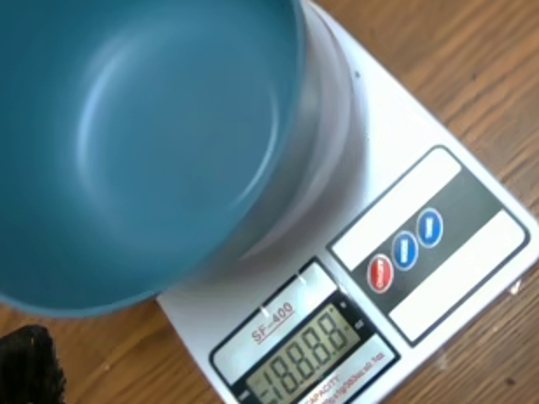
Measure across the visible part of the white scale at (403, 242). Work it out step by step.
Real span ≈ 15.3 cm
Edges: (193, 356), (433, 116)
Span in pixels = √((433 − 193)² + (356 − 116)²) = 339 px
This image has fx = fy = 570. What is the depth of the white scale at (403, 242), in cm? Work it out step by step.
Distance = focal length × real span ÷ span in pixels = 570 × 15.3 ÷ 339 = 25.7 cm
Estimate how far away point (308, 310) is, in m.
0.248
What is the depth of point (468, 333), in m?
0.244
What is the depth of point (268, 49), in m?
0.257
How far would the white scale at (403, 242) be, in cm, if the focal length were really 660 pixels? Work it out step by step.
Distance = focal length × real span ÷ span in pixels = 660 × 15.3 ÷ 339 = 29.8 cm
